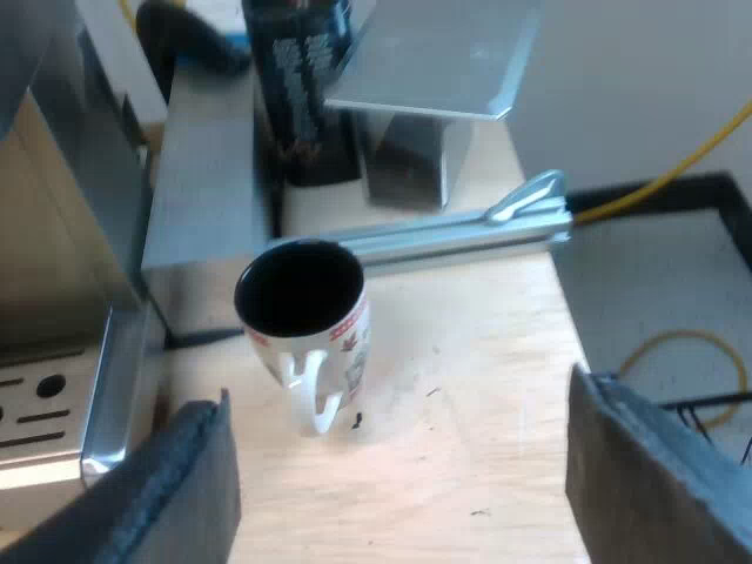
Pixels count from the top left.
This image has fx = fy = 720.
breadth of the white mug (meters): 0.072
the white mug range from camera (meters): 0.486
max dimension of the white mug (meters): 0.112
